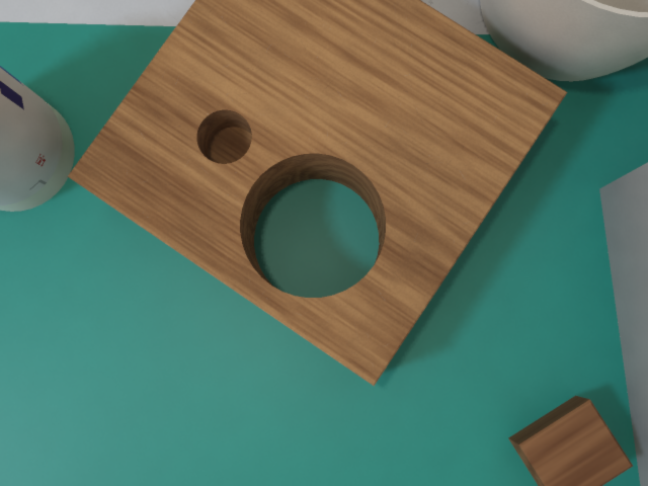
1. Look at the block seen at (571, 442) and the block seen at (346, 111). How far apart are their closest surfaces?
approximately 61 millimetres
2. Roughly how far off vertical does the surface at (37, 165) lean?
approximately 0°
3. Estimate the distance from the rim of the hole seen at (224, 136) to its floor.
approximately 23 millimetres
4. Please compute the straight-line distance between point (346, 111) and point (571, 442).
approximately 154 millimetres
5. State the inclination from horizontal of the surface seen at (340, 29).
approximately 0°
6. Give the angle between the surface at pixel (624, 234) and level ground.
approximately 90°
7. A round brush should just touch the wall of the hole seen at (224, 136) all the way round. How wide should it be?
approximately 21 millimetres
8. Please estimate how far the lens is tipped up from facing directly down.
approximately 7°
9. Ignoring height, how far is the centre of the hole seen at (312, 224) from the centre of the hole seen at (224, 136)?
approximately 47 millimetres
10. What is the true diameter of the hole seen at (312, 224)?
approximately 54 millimetres
